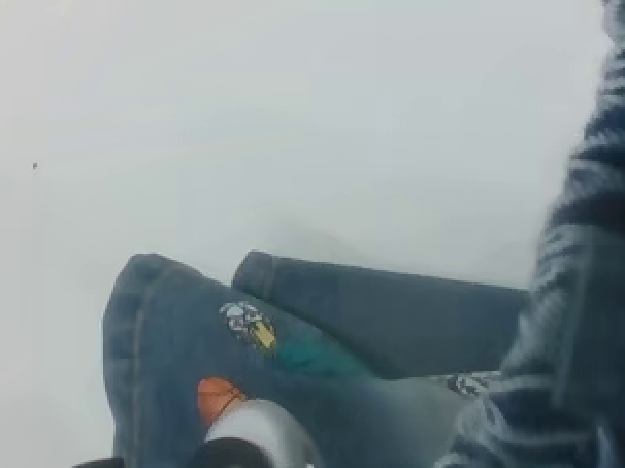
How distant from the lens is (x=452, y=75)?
46.8cm

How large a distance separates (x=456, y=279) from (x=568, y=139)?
2.35 inches

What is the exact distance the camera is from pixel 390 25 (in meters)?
0.50

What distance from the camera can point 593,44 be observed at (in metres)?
0.44

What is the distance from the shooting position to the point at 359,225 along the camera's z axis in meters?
0.46

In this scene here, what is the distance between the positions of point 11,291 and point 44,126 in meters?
0.08

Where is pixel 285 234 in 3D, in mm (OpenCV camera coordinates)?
(-10, 0, 484)

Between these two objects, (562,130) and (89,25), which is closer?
(562,130)

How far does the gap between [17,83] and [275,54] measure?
16.1 cm

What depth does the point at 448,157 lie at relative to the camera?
1.486 feet

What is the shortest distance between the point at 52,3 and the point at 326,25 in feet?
0.59

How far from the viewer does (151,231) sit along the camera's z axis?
0.53m

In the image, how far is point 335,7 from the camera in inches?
20.35

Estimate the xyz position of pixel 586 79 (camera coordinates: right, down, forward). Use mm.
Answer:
(93, -52, 433)

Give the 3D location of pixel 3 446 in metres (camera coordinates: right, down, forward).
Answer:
(-0.133, 0.091, 0.532)

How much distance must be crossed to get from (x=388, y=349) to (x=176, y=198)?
14.1 cm

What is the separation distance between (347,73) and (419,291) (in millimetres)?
111

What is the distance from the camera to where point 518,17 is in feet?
1.51

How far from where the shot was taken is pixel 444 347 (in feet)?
1.36
